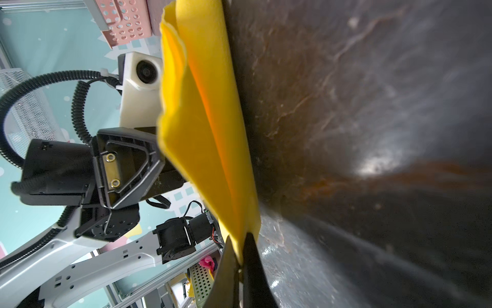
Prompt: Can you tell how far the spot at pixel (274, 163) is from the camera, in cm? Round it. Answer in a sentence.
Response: In camera coordinates, the spot at pixel (274, 163) has a depth of 9 cm.

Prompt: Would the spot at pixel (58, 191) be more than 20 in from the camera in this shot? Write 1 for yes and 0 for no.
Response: 0

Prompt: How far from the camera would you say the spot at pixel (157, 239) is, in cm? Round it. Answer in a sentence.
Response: The camera sees the spot at pixel (157, 239) at a depth of 40 cm.

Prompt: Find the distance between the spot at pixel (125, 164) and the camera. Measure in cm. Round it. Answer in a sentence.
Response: The distance between the lens and the spot at pixel (125, 164) is 15 cm.

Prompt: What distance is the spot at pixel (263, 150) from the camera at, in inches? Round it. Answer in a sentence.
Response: The z-distance from the camera to the spot at pixel (263, 150) is 4 in.

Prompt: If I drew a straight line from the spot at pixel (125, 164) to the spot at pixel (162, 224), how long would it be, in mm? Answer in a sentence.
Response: In the real scene, the spot at pixel (125, 164) and the spot at pixel (162, 224) are separated by 330 mm, point to point.

